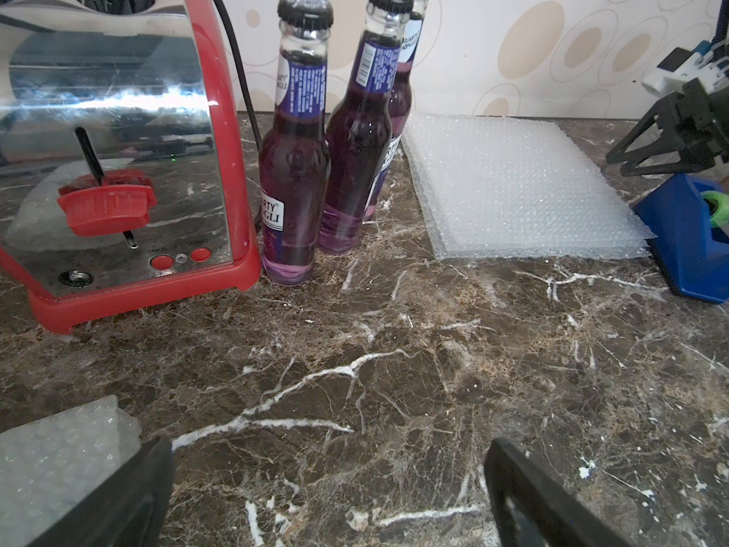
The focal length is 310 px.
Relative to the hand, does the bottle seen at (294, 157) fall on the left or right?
I'm going with left.

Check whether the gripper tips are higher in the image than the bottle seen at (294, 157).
No.

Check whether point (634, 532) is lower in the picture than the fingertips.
Yes.

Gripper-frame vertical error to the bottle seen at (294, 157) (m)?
The bottle seen at (294, 157) is 0.062 metres up.

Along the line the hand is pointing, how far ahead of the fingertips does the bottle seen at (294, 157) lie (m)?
Estimated 0.153 metres.

